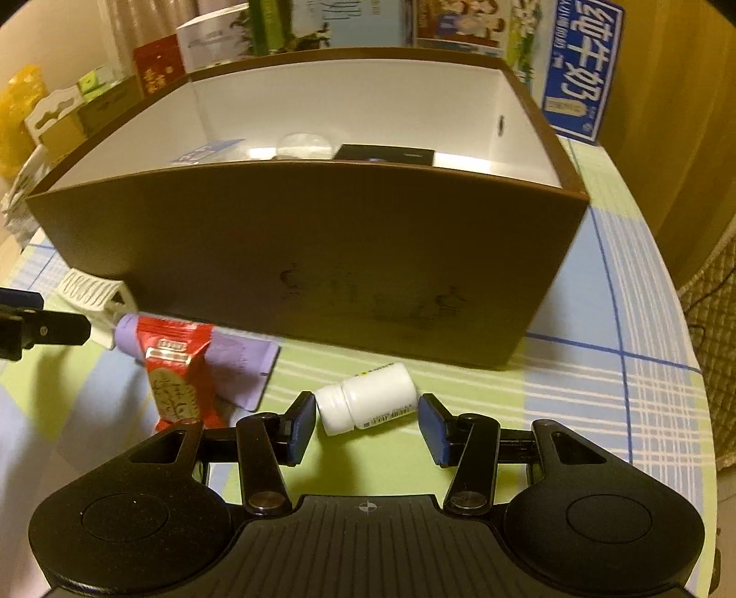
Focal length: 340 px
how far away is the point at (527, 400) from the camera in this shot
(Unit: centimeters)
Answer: 17.5
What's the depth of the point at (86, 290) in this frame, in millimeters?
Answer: 189
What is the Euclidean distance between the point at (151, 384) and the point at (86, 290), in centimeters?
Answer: 11.8
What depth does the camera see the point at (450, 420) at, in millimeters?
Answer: 101
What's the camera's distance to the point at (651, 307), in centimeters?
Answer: 20.5
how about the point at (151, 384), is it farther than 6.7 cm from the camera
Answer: Yes.
